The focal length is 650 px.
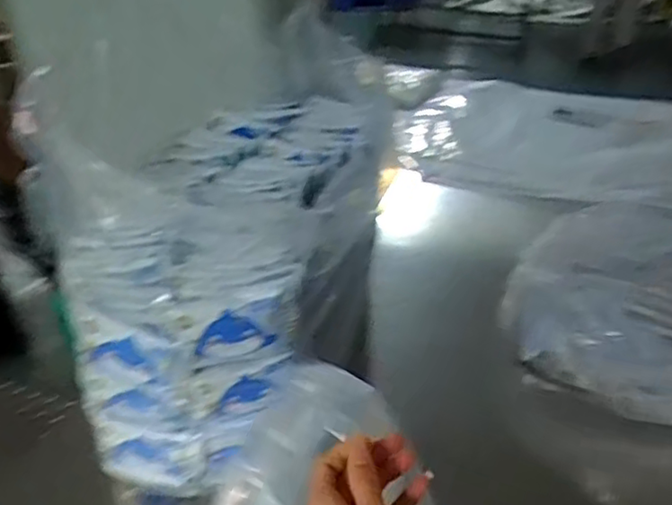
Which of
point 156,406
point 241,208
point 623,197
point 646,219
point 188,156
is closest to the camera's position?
point 156,406

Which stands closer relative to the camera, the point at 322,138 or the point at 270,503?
the point at 270,503

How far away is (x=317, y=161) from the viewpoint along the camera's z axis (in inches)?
37.44

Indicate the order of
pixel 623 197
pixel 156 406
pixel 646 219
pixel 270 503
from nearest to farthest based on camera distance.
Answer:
pixel 270 503 → pixel 156 406 → pixel 646 219 → pixel 623 197

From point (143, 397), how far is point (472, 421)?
57.8 centimetres

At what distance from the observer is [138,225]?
758mm

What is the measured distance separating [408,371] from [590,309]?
0.329m

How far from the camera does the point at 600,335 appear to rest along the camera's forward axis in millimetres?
868

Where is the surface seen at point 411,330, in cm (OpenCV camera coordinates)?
(12.9, 13.4, 112.0)

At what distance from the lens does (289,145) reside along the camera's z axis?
0.987 metres

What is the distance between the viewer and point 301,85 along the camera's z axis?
3.548 ft

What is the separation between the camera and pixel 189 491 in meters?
0.759

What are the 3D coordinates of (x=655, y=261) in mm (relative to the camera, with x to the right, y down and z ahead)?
(551, 17, 1143)

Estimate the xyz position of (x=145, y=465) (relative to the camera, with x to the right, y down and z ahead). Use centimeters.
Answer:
(-22.4, 25.2, 75.0)

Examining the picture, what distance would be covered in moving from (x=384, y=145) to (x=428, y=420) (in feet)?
1.539

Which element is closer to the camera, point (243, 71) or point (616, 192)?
point (243, 71)

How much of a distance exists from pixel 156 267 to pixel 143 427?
185mm

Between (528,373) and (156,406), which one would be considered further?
(528,373)

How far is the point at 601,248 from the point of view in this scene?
1.134m

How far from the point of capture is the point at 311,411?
1.598 feet

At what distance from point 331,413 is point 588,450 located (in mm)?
686

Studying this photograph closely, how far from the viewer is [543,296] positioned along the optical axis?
96.5 cm

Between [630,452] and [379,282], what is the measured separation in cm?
47.0
